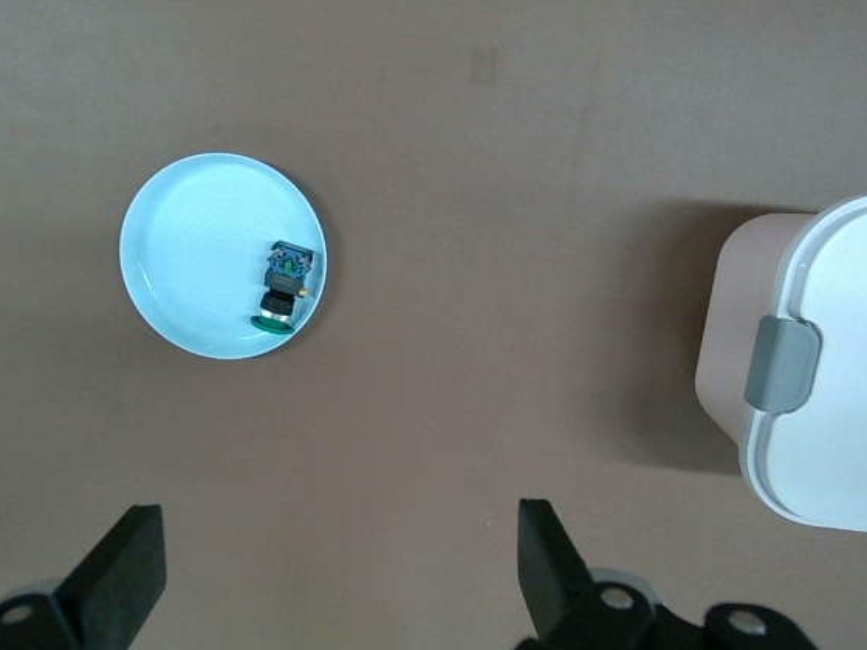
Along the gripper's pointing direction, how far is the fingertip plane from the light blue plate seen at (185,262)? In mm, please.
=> 383 millimeters.
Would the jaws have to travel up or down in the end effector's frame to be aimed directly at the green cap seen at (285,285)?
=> Up.
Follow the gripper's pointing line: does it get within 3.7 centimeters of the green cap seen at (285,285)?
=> No.
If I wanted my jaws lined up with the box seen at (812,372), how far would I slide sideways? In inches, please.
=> Right 11.5 inches.
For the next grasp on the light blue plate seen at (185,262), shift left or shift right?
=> Left.
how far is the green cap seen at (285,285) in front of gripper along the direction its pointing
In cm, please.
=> 35.4 centimeters.
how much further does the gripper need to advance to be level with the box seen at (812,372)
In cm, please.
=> 22.7 centimeters.
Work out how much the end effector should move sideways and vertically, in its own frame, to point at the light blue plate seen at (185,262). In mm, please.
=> Left 169 millimeters, then up 50 millimeters.
